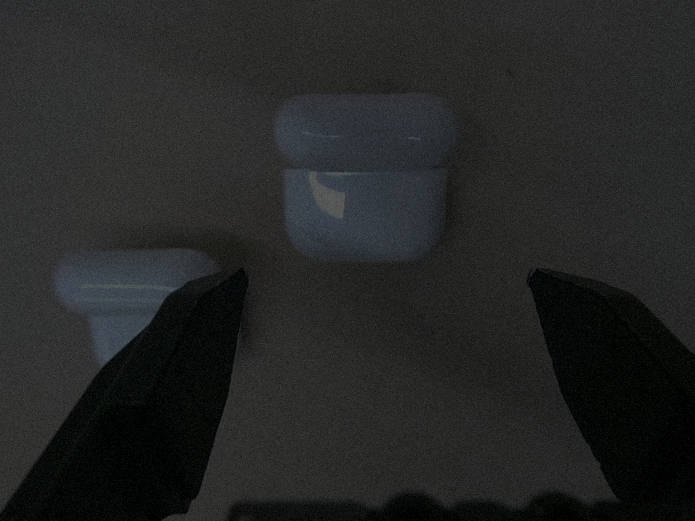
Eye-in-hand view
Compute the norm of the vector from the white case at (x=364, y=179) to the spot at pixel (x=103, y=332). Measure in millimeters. roughly 97 mm
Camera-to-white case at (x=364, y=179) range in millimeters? roughly 119 mm
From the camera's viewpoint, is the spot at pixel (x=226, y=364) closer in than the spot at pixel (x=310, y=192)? yes
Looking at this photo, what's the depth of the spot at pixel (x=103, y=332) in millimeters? roughly 137 mm
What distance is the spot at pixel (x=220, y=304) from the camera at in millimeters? roughly 82 mm
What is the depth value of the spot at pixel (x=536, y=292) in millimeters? roughly 100 mm
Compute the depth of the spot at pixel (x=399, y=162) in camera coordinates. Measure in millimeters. roughly 116 mm
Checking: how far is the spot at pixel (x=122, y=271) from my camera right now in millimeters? roughly 127 mm
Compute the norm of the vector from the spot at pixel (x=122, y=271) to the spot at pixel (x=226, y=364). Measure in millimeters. roughly 61 mm
